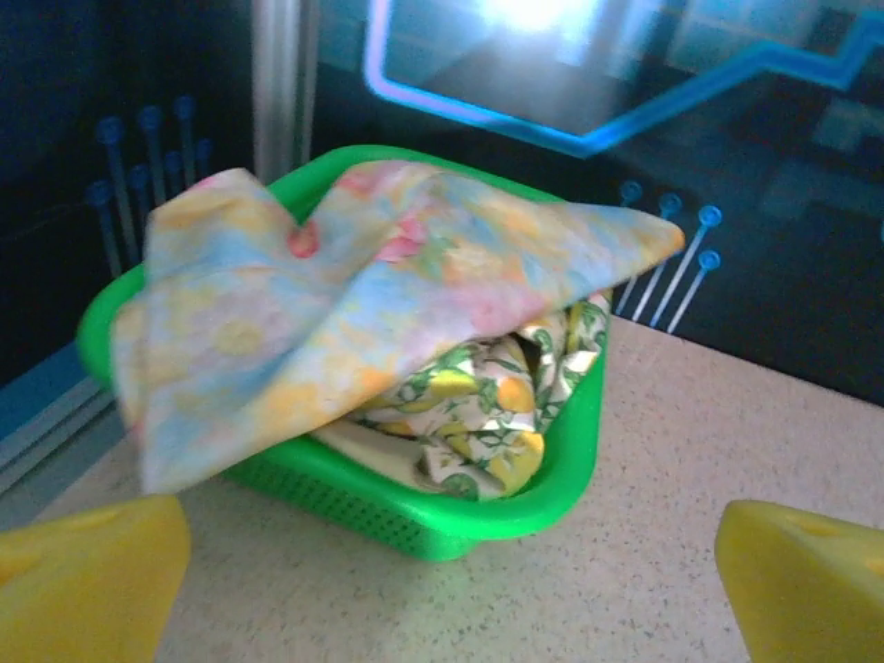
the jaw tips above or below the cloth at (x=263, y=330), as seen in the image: below
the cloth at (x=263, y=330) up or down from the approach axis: down
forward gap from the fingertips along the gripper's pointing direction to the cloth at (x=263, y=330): 0.16 m
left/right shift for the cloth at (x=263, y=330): 0.09 m left
